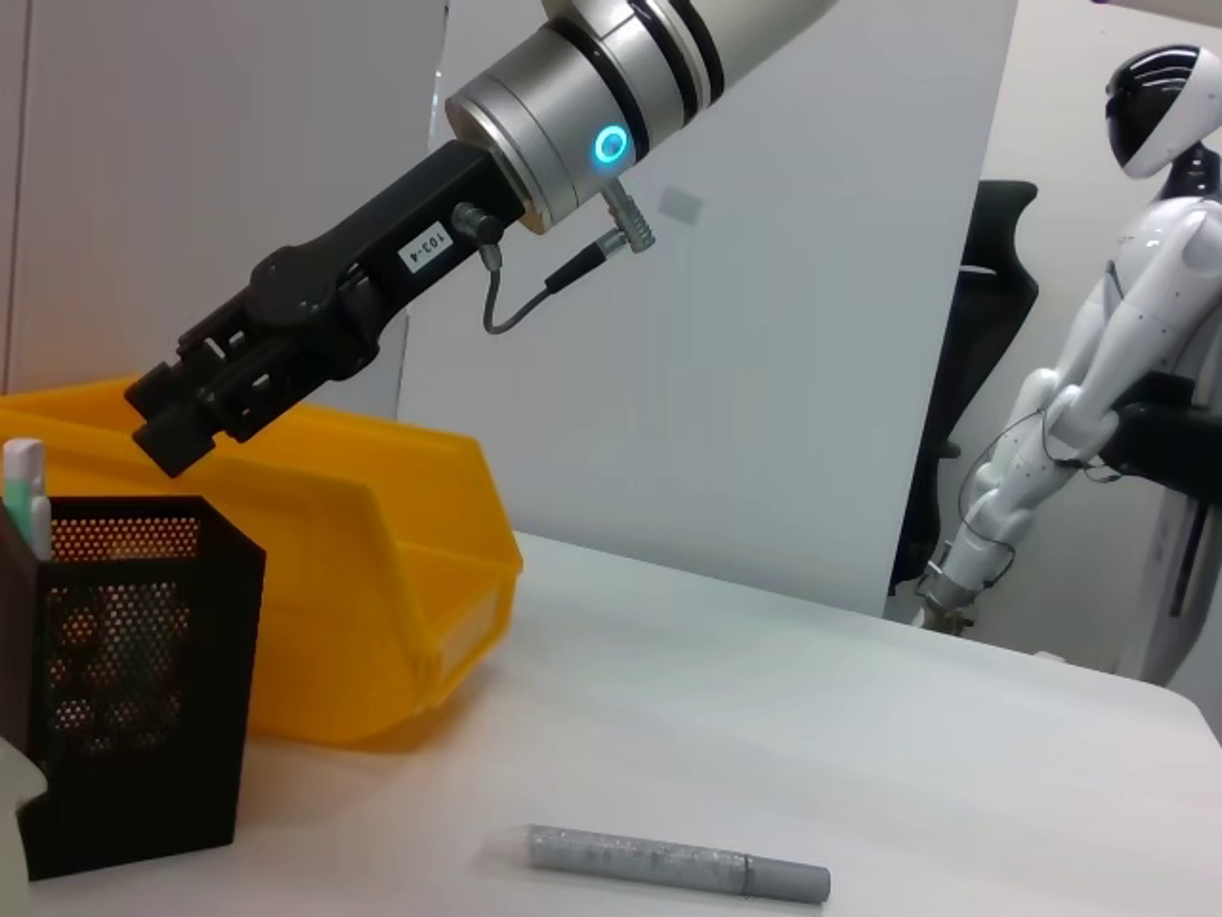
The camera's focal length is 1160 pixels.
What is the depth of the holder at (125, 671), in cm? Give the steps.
Physical size ≈ 12.9 cm
Opposite edges: (132, 497), (132, 862)
Size in the image = 862 - 497 = 365 px
Distance = focal length * physical size / size in the image = 1160 * 12.9 / 365 = 41.0 cm
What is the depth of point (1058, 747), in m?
0.635
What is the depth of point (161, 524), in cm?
44.4
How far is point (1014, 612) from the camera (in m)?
2.597
